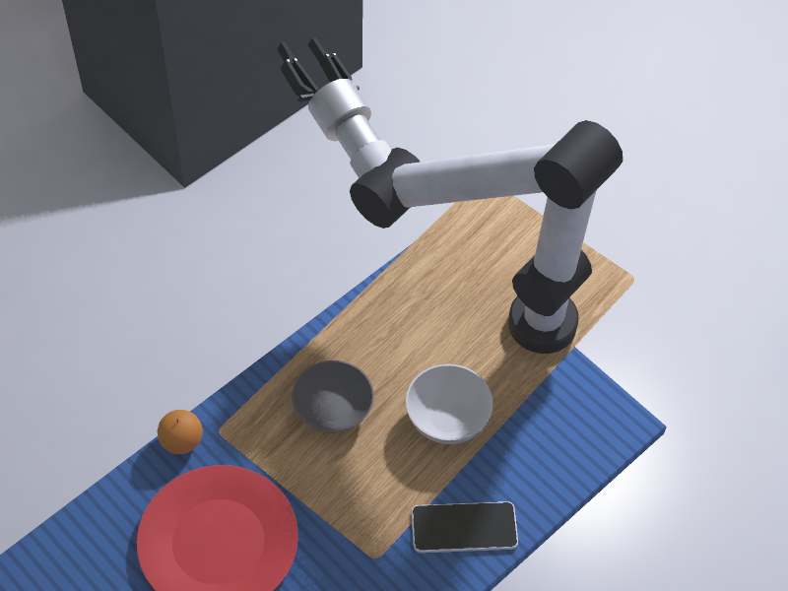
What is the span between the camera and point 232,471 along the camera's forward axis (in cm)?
231.4

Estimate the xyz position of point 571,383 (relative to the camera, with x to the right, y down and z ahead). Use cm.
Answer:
(29.2, 14.5, 243.4)

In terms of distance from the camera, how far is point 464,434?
236.5 cm

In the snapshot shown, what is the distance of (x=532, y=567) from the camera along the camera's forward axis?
301.3cm

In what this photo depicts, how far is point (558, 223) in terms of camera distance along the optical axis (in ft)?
7.191

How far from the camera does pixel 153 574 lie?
221.8 cm

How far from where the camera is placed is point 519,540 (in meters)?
2.280

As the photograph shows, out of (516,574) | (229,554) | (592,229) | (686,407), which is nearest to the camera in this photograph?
(229,554)

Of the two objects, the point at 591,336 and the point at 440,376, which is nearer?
the point at 440,376

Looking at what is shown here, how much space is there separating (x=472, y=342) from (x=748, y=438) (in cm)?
98.1

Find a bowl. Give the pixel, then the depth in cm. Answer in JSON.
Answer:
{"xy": [449, 403], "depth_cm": 240.3}

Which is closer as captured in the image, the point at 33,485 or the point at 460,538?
the point at 460,538

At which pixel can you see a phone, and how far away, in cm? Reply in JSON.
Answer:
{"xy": [464, 527], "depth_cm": 228.0}

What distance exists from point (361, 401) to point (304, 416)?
96 millimetres

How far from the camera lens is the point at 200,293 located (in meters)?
3.357

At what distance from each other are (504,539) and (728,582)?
918 millimetres

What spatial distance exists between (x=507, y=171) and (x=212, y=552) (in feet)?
2.389

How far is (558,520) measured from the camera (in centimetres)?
229.9

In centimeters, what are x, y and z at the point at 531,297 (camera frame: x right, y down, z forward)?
(21.9, 0.4, 236.0)
